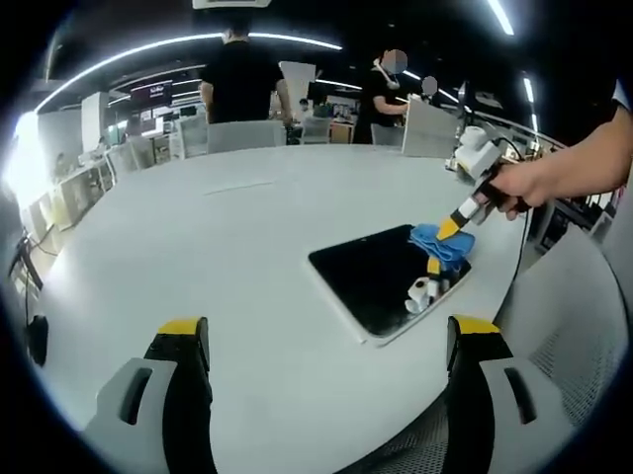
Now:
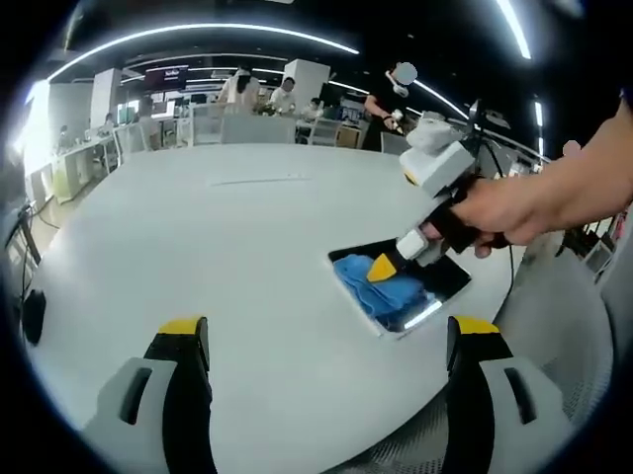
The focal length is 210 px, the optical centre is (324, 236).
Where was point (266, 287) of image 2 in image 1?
[249, 294]
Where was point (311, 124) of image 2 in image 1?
[301, 125]
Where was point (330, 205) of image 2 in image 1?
[319, 203]
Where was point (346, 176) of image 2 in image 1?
[337, 171]
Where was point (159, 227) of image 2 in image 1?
[149, 243]
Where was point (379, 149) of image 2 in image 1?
[370, 142]
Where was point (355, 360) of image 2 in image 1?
[342, 367]
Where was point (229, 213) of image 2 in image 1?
[216, 222]
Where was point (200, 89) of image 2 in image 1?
[188, 102]
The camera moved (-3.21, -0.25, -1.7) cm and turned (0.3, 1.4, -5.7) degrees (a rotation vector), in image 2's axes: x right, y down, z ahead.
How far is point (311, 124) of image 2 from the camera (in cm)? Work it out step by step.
Same point in image 1: (301, 125)
Lens distortion: too large to triangulate
Estimated depth ≈ 277.9 cm
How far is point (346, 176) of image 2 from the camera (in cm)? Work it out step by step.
Same point in image 1: (337, 171)
Lens distortion: small
Without the rotation = (337, 171) rotated by (-0.3, -1.4, 5.7) degrees = (338, 174)
Disparity in x = 338 - 346 = -8 px, too small to triangulate
Estimated depth ≈ 76.1 cm
